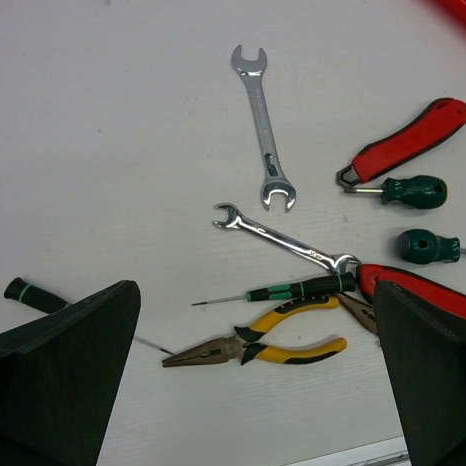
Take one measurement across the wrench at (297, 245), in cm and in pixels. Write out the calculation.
Real size ≈ 12.2 cm
Opposite edges: (228, 217), (349, 266)
Apparent size = sqrt((349 - 228)^2 + (266 - 217)^2) = 131 px
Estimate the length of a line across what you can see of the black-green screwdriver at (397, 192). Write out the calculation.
Real size ≈ 9.4 cm
Opposite edges: (344, 192), (446, 192)
Apparent size = 446 - 344 = 102 px
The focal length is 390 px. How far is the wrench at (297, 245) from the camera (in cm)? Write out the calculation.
Depth = focal length * real size / apparent size = 390 * 12.2 / 131 = 36.3 cm
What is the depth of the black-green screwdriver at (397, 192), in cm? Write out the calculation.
Depth = focal length * real size / apparent size = 390 * 9.4 / 102 = 35.9 cm
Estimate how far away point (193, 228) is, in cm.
35.4
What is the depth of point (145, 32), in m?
0.374
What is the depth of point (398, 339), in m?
0.121
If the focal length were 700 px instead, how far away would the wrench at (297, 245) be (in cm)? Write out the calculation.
Depth = focal length * real size / apparent size = 700 * 12.2 / 131 = 65.2 cm
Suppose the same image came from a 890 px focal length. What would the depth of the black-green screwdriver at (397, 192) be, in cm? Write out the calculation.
Depth = focal length * real size / apparent size = 890 * 9.4 / 102 = 82.0 cm
